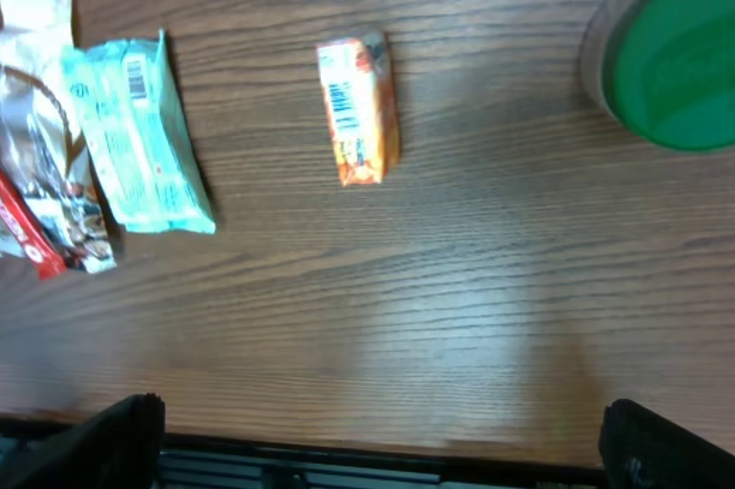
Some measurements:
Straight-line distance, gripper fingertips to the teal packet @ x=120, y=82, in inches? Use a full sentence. Measured at the fingertips, my distance to the teal packet @ x=120, y=82 is 12in.
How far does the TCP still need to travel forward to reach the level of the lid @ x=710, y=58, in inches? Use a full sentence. The axial distance from the jaws to the lid @ x=710, y=58 is 4in.
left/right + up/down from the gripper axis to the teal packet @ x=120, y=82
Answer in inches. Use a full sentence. Aligning the claw with the teal packet @ x=120, y=82 in gripper coordinates takes 7in to the left and 2in up.
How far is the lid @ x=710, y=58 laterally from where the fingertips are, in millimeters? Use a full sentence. Measured sideways from the fingers, the position of the lid @ x=710, y=58 is 112mm to the right.
